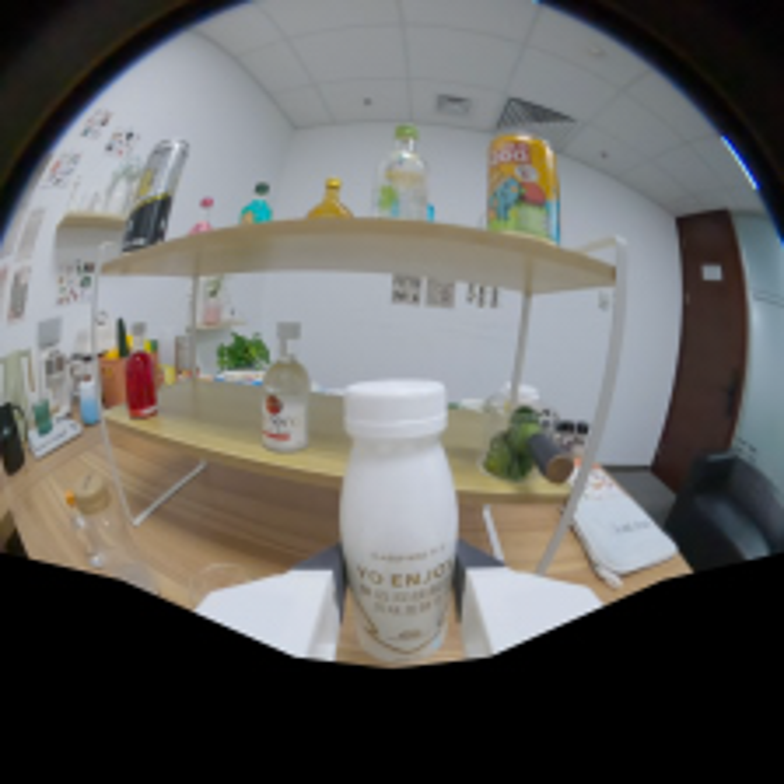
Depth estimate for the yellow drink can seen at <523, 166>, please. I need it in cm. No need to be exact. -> Approximately 15 centimetres.
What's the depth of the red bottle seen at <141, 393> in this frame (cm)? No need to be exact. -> Approximately 23 centimetres.
